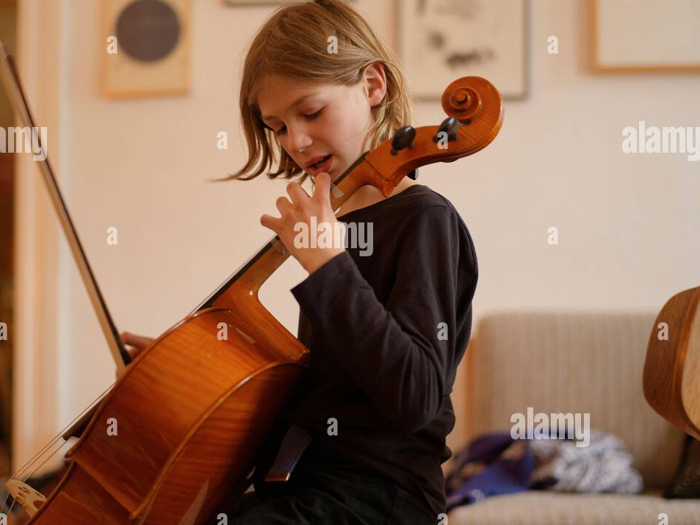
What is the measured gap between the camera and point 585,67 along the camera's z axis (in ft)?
7.95

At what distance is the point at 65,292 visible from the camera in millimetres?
2527

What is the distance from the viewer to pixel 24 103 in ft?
4.55

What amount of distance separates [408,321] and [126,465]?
1.18 ft

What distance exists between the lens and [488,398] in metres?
2.28

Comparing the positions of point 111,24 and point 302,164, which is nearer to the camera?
point 302,164

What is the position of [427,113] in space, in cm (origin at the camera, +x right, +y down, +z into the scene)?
(23, -43, 241)

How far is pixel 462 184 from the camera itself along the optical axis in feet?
7.98

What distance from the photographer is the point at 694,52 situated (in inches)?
93.3

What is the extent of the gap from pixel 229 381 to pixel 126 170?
173cm

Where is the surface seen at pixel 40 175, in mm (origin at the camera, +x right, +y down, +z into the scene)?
(-968, -271, 2566)

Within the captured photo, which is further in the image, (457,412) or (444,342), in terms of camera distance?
(457,412)

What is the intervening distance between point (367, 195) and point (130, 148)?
5.08 feet

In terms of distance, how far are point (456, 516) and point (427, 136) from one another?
3.67 ft

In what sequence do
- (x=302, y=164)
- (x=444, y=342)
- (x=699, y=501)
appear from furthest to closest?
(x=699, y=501) > (x=302, y=164) > (x=444, y=342)

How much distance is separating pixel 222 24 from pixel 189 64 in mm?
157

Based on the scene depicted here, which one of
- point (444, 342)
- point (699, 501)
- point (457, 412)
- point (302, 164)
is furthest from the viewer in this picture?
point (457, 412)

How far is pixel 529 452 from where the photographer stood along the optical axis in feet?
6.67

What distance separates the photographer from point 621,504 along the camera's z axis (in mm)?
1852

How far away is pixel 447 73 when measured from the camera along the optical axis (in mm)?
2430

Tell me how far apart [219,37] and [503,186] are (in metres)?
0.96

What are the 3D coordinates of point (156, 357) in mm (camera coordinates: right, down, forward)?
(-222, 109, 943)
